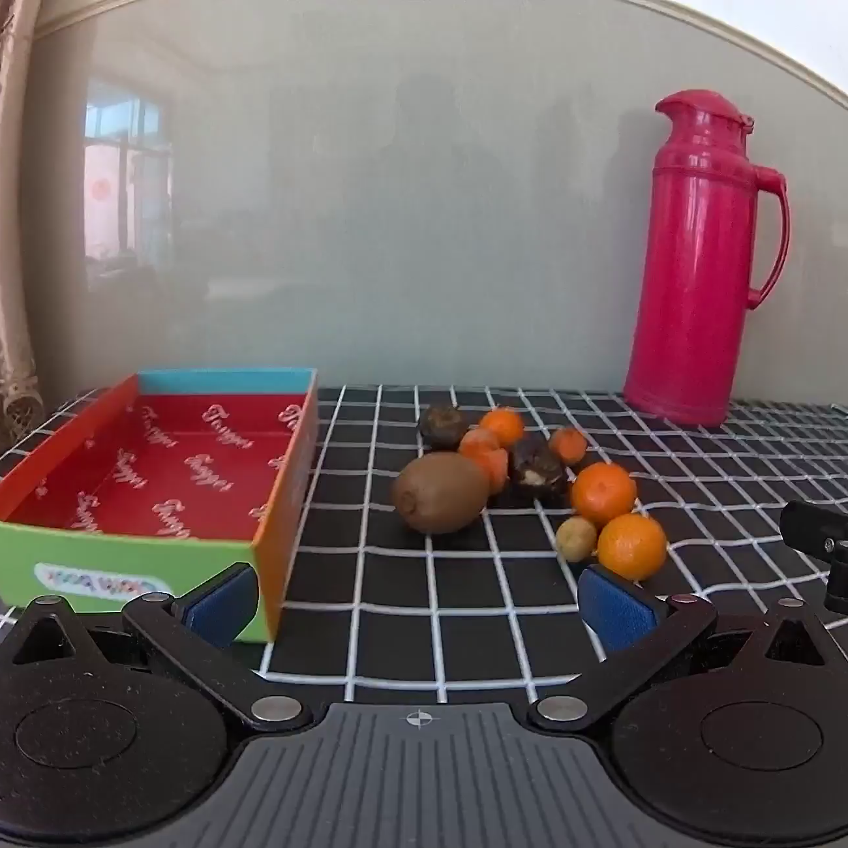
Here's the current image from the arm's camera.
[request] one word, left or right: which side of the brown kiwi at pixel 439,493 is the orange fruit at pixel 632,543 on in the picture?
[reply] right
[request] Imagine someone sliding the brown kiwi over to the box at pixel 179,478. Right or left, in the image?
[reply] left
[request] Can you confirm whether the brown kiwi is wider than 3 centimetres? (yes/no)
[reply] yes
